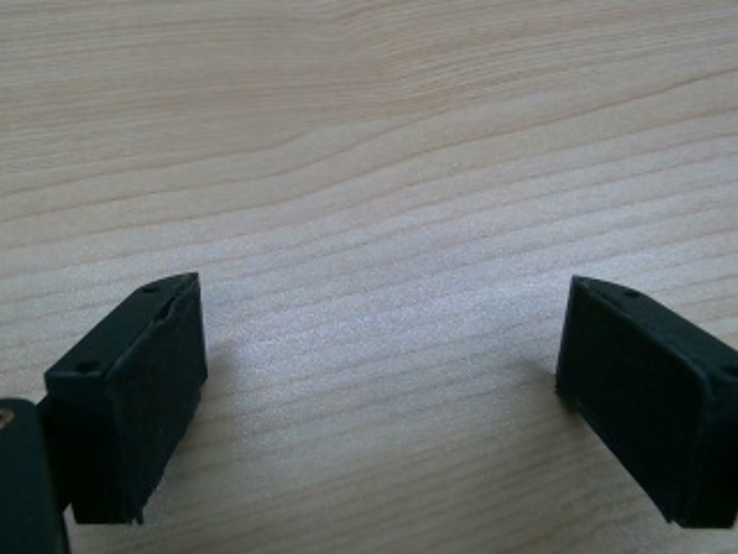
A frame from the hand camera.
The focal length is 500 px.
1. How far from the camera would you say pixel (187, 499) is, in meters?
0.090 m.
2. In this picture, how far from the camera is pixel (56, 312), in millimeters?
106 mm.
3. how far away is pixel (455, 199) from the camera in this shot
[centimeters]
12.9 cm.
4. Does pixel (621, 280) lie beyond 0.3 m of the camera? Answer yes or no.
No.
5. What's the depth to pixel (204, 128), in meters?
0.136 m.
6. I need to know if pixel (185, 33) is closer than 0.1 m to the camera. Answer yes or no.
No.
